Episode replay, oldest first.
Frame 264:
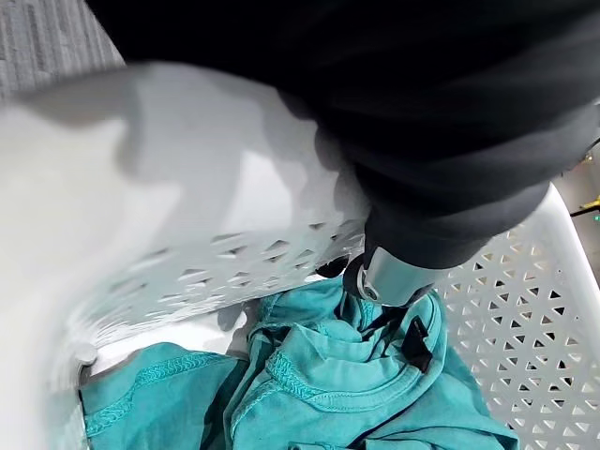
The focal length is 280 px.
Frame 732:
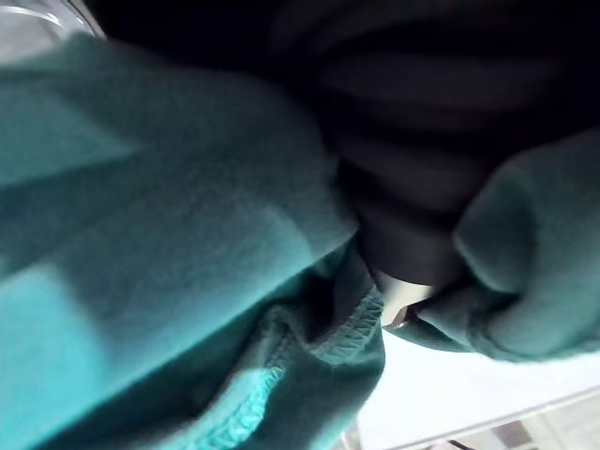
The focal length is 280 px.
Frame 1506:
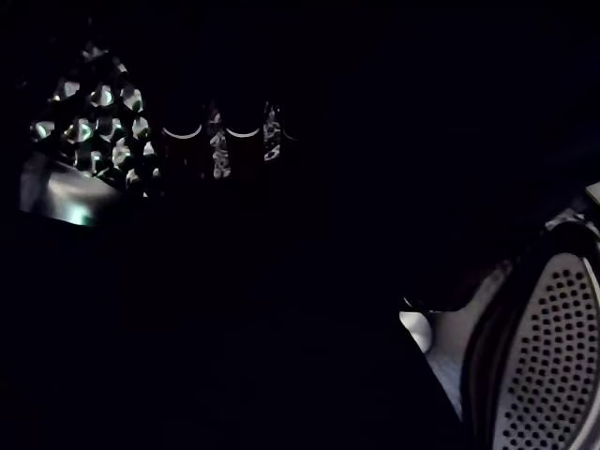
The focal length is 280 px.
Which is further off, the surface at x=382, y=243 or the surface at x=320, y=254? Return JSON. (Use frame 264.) {"answer": "surface at x=320, y=254"}
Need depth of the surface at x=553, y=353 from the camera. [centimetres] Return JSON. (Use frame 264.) {"answer_cm": 18.6}
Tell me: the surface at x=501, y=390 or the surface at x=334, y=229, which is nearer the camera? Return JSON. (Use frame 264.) {"answer": "surface at x=334, y=229"}
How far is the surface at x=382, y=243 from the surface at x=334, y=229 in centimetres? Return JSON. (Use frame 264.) {"answer_cm": 1.3}
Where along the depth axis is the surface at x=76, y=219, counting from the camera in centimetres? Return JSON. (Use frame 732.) {"answer_cm": 6.8}
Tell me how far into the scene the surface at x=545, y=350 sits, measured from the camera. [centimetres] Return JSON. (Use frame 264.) {"answer_cm": 18.9}
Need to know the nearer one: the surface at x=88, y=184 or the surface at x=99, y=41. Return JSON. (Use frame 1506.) {"answer": "surface at x=99, y=41"}
